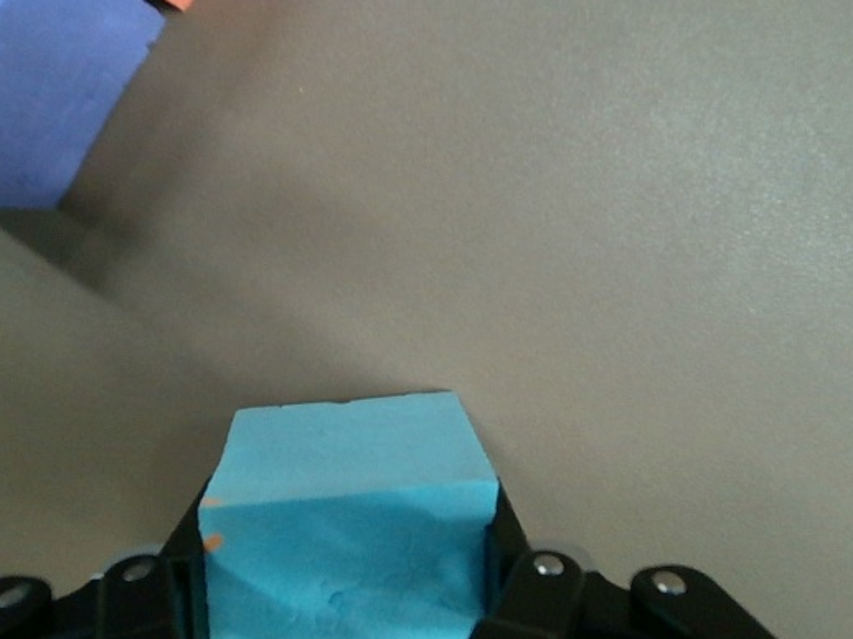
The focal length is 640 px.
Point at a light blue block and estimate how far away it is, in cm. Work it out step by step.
Location: (348, 512)
Opposite edges: (200, 527), (484, 527)
Span in the image = 484 - 200 = 284 px
Real span ~ 5.5 cm
Distance = focal length * real span / span in the image = 640 * 5.5 / 284 = 12.4 cm
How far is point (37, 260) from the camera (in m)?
0.179
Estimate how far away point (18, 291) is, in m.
0.180
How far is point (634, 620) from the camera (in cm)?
10.4
